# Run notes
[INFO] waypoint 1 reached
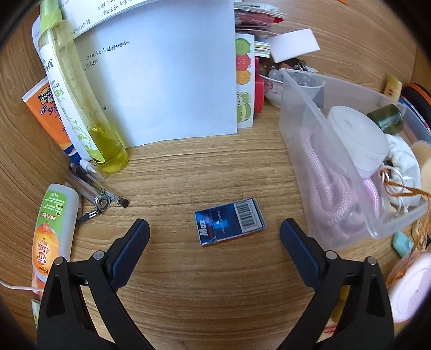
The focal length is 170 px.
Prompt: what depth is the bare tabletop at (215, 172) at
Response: around 152 millimeters

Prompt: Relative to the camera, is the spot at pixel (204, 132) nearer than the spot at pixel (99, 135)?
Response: no

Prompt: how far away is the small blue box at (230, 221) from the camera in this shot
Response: around 115 millimeters

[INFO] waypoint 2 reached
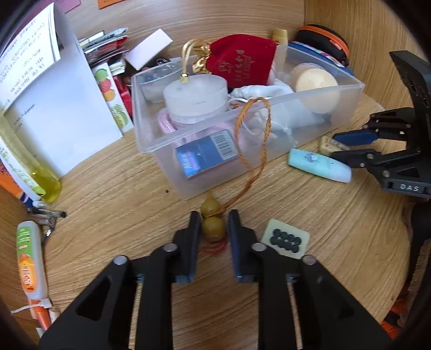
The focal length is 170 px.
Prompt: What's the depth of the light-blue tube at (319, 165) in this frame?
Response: around 136 millimeters

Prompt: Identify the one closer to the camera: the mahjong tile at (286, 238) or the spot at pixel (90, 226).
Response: the mahjong tile at (286, 238)

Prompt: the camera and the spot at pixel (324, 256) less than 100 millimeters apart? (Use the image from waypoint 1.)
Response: yes

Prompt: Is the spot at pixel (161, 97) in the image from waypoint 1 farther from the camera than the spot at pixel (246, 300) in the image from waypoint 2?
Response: yes

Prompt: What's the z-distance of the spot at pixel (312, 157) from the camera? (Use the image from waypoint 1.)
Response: around 100 millimeters

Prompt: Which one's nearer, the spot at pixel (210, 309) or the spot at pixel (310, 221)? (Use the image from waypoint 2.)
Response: the spot at pixel (210, 309)

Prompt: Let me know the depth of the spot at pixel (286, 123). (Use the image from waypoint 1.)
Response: around 151 millimeters

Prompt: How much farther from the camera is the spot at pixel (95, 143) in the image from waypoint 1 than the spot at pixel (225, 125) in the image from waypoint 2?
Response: 36 millimeters

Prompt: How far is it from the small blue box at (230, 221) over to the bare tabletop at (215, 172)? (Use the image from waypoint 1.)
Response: around 52 millimeters

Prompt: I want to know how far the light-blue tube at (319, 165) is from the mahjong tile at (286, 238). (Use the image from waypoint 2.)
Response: around 82 millimeters

